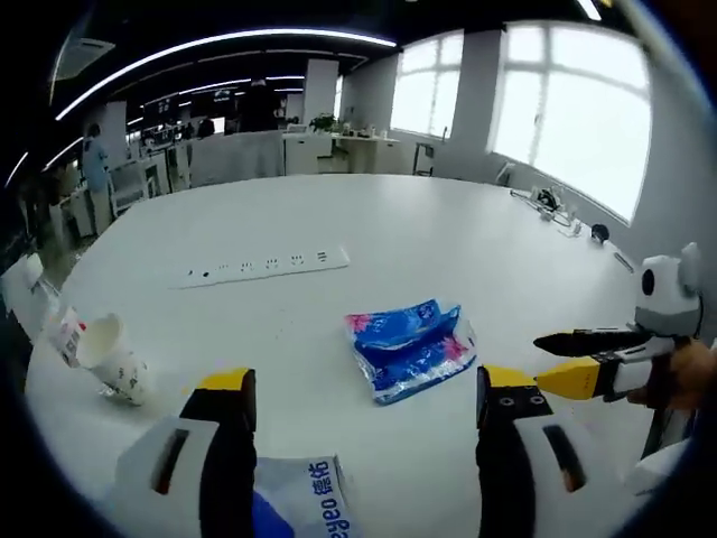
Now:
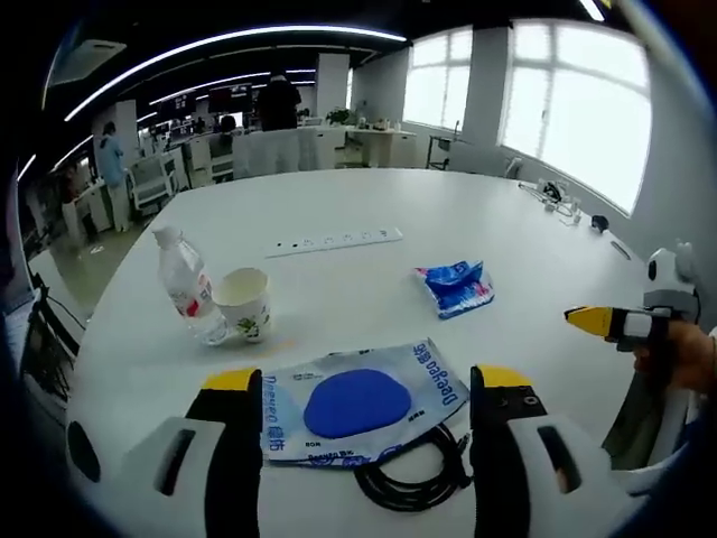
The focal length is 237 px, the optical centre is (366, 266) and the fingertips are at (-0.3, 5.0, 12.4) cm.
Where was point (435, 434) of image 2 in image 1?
out of view
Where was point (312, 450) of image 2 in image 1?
out of view
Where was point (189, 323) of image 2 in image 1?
[75, 372]
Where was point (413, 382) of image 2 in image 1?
[301, 520]
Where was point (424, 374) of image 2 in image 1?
[316, 514]
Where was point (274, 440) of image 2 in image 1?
out of view
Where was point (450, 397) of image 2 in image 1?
out of view
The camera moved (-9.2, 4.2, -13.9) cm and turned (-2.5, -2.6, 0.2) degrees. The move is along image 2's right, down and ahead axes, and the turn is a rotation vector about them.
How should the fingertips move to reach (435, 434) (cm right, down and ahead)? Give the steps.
Same point in image 1: out of view, so can't triangulate
Estimated depth: about 18.8 cm
Right of the camera: about 7.0 cm
Down from the camera: about 17.0 cm
Offset = (right, down, depth) - fingertips = (7.0, 17.0, 18.8) - (-0.3, 5.0, 12.4) = (7.3, 12.0, 6.4) cm
Between the fingers? no
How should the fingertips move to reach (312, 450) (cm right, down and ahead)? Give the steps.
Same point in image 1: out of view, so can't triangulate
Estimated depth: about 16.6 cm
Right of the camera: about -5.0 cm
Down from the camera: about 17.0 cm
Offset = (right, down, depth) - fingertips = (-5.0, 17.0, 16.6) - (-0.3, 5.0, 12.4) = (-4.7, 12.0, 4.2) cm
Between the fingers? no
